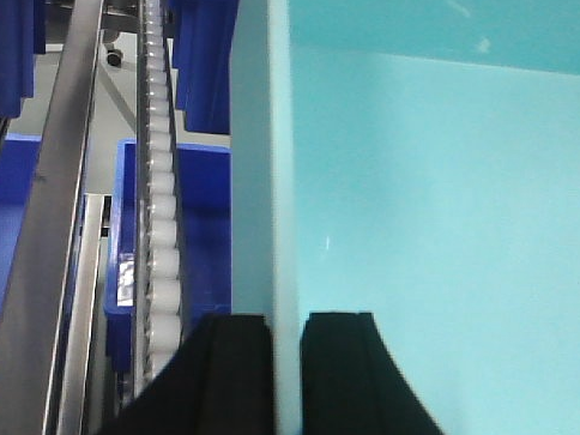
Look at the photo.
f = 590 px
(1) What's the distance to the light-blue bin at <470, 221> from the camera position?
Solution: Close to 231 millimetres.
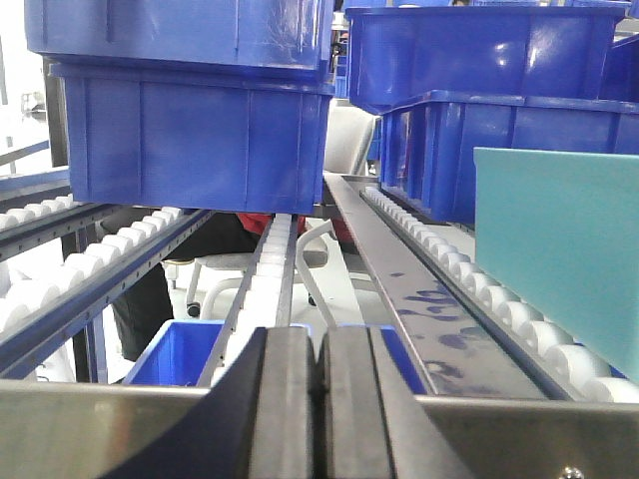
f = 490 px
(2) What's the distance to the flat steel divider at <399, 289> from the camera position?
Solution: Close to 373 millimetres.
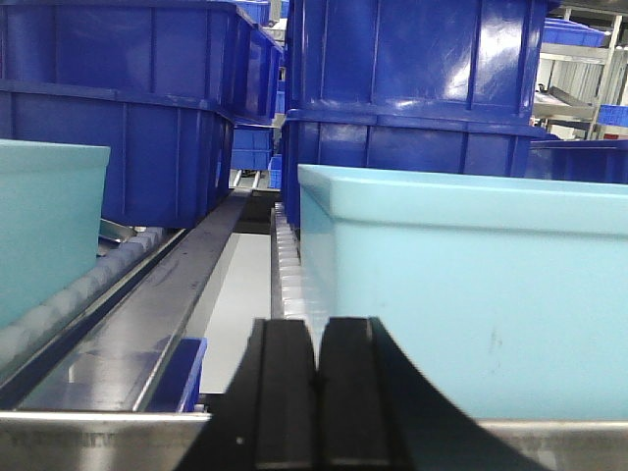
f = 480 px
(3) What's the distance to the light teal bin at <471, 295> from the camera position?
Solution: Close to 249 millimetres.
